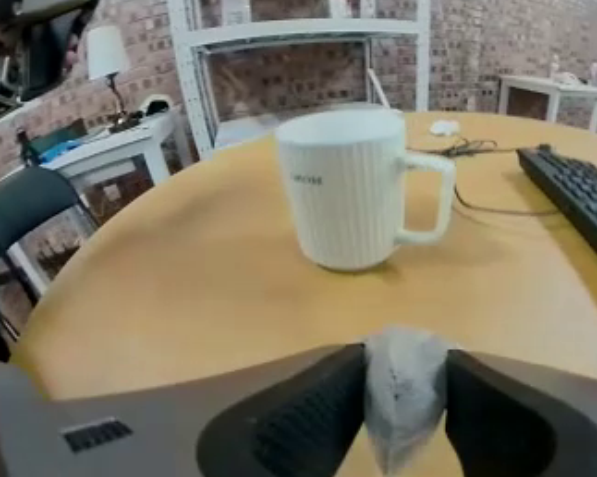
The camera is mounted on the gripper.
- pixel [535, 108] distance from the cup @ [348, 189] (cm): 263
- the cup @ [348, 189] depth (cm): 17
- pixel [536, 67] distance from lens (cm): 143
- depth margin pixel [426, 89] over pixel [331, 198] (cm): 83
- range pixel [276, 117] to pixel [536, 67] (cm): 211
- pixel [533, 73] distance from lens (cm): 146
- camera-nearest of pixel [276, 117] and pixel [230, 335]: pixel [230, 335]
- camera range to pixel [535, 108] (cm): 163
